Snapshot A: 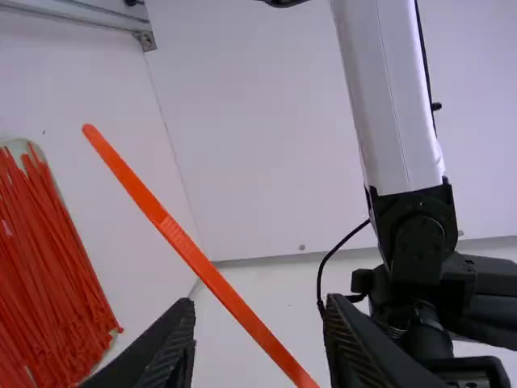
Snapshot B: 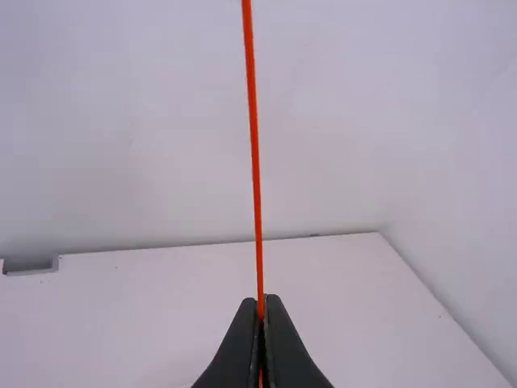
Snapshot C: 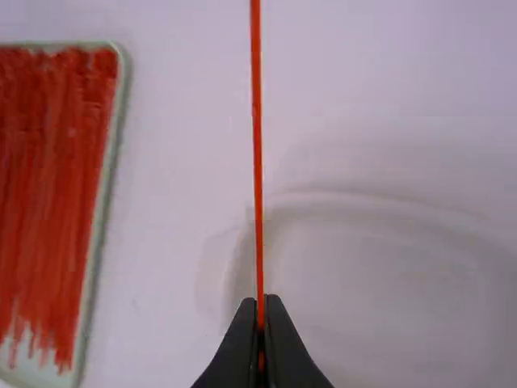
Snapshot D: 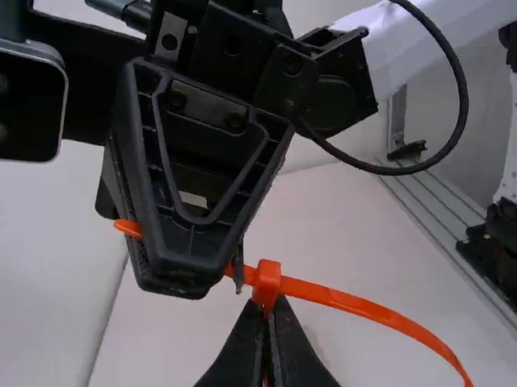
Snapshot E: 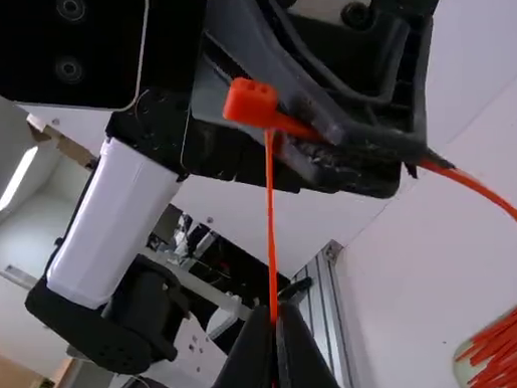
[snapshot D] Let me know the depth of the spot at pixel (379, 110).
0.895 meters
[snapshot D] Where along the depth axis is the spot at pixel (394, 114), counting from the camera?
0.871 meters
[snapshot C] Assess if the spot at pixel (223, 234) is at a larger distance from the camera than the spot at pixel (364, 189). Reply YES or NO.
YES
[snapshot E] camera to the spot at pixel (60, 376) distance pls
2.729 meters
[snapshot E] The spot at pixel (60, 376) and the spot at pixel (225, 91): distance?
3.196 meters
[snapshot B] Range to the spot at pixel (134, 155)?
0.449 meters
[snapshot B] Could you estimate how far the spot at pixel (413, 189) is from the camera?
0.823 meters
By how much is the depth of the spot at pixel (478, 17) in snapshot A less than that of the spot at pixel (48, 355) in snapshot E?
3.097 meters
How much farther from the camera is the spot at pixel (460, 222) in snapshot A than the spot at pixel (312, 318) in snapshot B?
0.230 meters
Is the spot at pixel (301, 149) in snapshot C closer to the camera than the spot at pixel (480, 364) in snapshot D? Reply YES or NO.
YES
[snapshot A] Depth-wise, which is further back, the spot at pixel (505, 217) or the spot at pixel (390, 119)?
The spot at pixel (505, 217)
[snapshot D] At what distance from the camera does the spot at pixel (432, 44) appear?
0.223 meters
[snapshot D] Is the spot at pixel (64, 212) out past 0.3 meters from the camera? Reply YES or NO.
YES
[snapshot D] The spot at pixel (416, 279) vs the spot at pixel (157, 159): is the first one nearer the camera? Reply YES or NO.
NO
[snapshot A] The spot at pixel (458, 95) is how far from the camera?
0.689 meters
